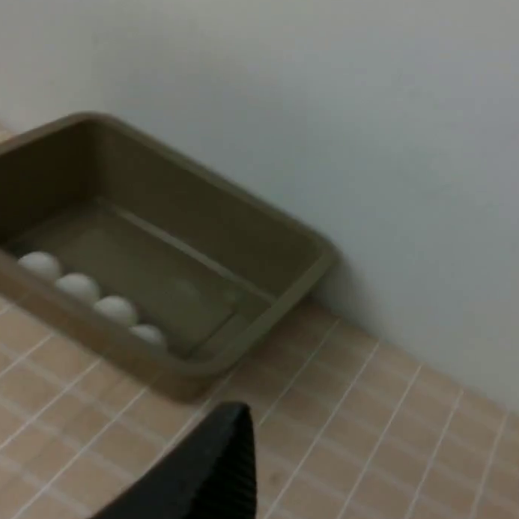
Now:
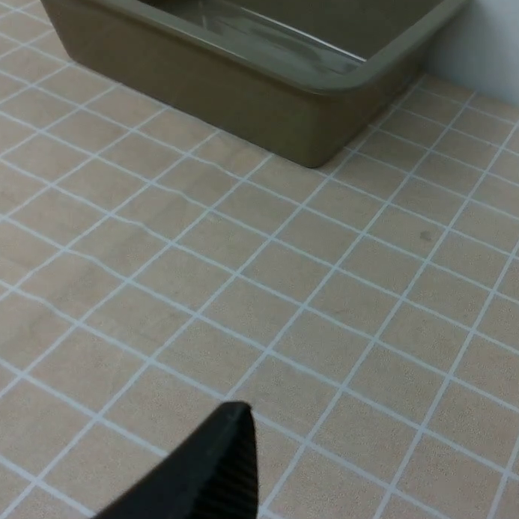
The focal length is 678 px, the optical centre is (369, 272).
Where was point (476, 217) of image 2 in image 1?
[320, 459]
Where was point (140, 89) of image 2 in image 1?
[33, 311]
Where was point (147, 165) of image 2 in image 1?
[30, 399]
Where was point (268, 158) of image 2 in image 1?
[143, 391]
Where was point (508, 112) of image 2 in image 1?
[364, 343]
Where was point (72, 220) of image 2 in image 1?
out of view
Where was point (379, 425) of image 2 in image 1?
out of view
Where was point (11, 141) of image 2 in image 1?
out of view
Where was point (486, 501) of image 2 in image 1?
out of view
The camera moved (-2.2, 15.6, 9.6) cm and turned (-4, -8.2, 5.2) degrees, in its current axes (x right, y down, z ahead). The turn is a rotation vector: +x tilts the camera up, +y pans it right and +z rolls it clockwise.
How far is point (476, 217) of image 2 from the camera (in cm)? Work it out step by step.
Same point in image 1: (320, 459)
Lens distortion: small
Without the rotation = (320, 459) rotated by (4, 8.2, -5.2) degrees = (432, 408)
Shift in y = 408 - 217 = 191 px
Pixels from centre = 408 - 272 = 136 px
Depth = (focal length * move down - pixels from centre * move ahead) / shift = (678 * 15.6 - 136 * 9.6) / 191 = (10576.8 - 1305.6) / 191 = 9271.2 / 191 = 48.5 cm
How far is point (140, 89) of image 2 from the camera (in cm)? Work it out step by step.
Same point in image 1: (33, 311)
Lens distortion: small
Without the rotation = (33, 311) rotated by (4, 8.2, -5.2) degrees = (150, 287)
Shift in y = 287 - 89 = 198 px
Pixels from centre = 287 - 272 = 15 px
Depth = (focal length * move down - pixels from centre * move ahead) / shift = (678 * 15.6 - 15 * 9.6) / 198 = (10576.8 - 144) / 198 = 10432.8 / 198 = 52.7 cm
